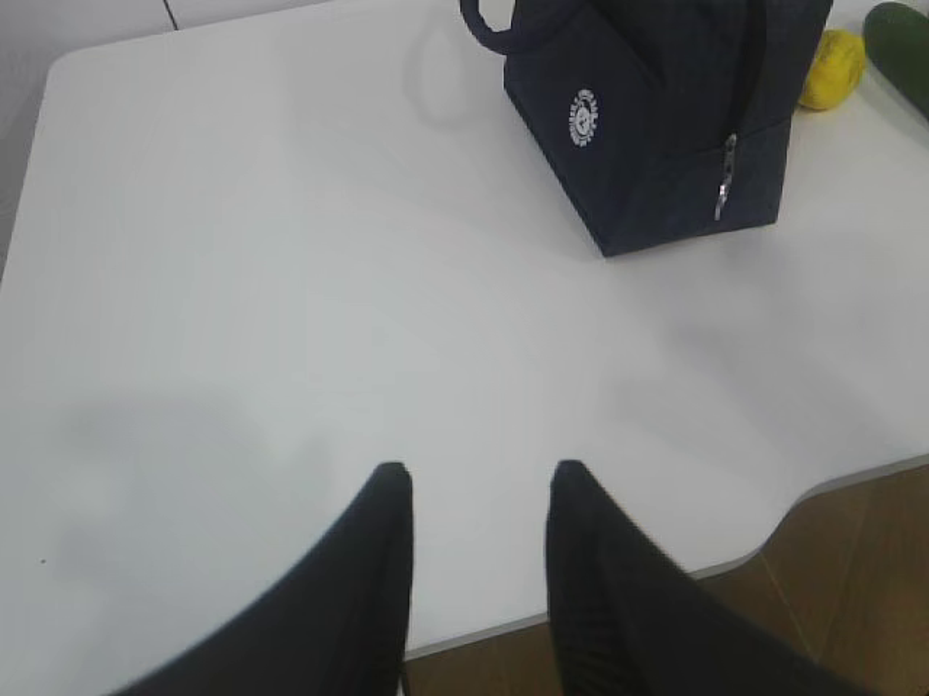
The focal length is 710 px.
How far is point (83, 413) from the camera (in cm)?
42.4
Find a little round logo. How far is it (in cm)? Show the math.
Location: (584, 118)
Edge pixels: (583, 89), (583, 145)
Size in pixels = 145 − 89 = 56 px
Actual size ≈ 3.4 cm
Distance from the camera = focal length × actual size ÷ size in pixels = 710 × 3.4 ÷ 56 = 43.1 cm
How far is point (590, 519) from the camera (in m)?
0.096
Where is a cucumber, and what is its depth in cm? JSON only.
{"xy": [900, 44], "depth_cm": 52.9}
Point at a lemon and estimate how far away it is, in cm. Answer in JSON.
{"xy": [831, 70], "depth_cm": 51.0}
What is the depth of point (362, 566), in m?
0.085
